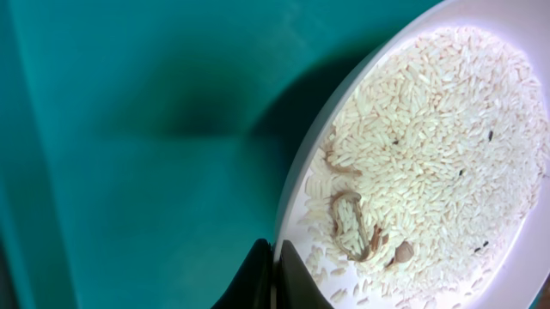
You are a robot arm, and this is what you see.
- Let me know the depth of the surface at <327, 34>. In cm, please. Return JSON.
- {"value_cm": 14.2}
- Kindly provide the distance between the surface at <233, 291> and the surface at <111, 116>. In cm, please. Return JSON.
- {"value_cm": 10.8}
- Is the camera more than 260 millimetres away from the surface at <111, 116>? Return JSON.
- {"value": false}
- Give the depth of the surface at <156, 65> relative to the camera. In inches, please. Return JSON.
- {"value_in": 5.1}
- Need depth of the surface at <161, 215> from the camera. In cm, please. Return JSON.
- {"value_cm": 14.6}
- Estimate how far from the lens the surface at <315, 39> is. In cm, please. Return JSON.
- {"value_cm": 14.1}
